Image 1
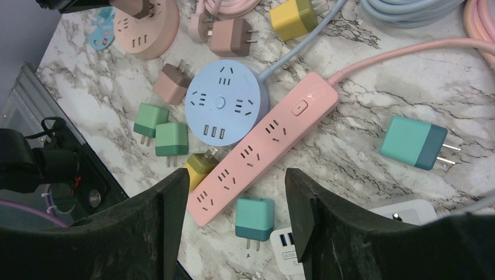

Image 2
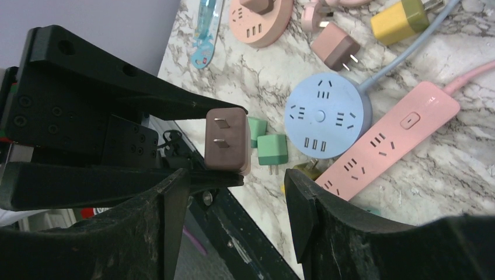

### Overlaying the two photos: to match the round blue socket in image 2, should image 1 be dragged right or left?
right

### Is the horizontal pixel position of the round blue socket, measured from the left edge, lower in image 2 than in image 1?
no

